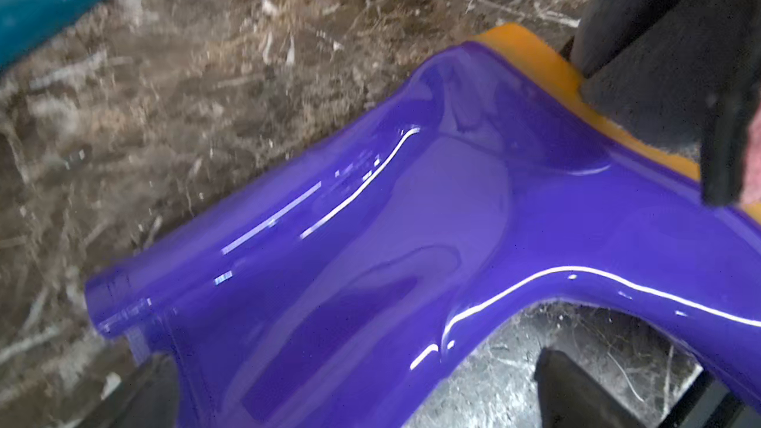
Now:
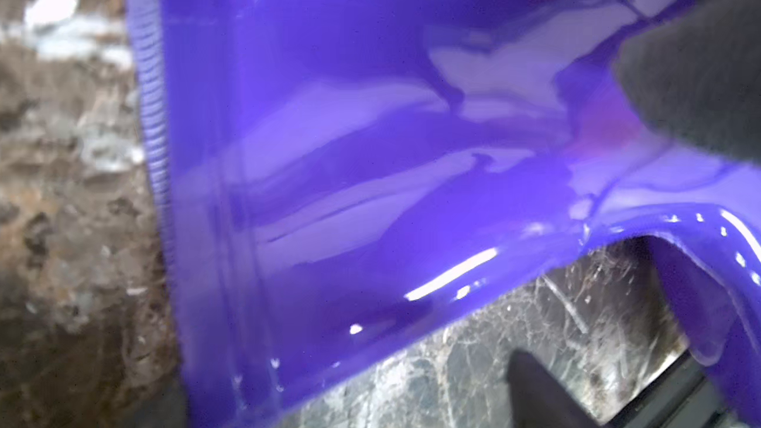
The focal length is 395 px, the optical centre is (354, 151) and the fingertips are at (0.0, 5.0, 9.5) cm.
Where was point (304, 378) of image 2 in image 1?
out of view
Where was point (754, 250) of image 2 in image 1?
[616, 279]
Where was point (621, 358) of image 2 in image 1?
[629, 384]
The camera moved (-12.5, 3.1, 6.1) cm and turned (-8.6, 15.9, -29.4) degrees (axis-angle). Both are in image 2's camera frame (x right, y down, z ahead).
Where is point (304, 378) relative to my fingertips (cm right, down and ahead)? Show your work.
In image 1: out of view, so can't triangulate
Depth by eye: about 11.3 cm
Right of the camera: about -1.4 cm
Down from the camera: about 6.1 cm
Offset = (right, down, depth) - fingertips = (-1.4, 6.1, 11.3) - (0.0, 5.0, 9.5) = (-1.4, 1.1, 1.8) cm
Would the fingertips close on that exact spot? maybe
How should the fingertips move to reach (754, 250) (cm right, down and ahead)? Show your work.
In image 1: (616, 279)
Lens distortion: small
Corrected for the turn = (616, 279) rotated by (8.6, -15.9, 29.4) degrees = (410, 277)
Shift in x = 410 - 754 = -344 px
Pixels from centre = 410 - 354 = 56 px
Depth = (focal length * move right - pixels from centre * move ahead) / shift = (395 * (-12.5) - 56 * 6.1) / (-344) = (-4937.5 - 341.6) / (-344) = -5279.1 / (-344) = 15.3 cm
Right of the camera: about 15.6 cm
Down from the camera: about 3.6 cm
Offset = (right, down, depth) - fingertips = (15.6, 3.6, 15.3) - (0.0, 5.0, 9.5) = (15.6, -1.4, 5.8) cm
Would the fingertips close on that exact spot? no
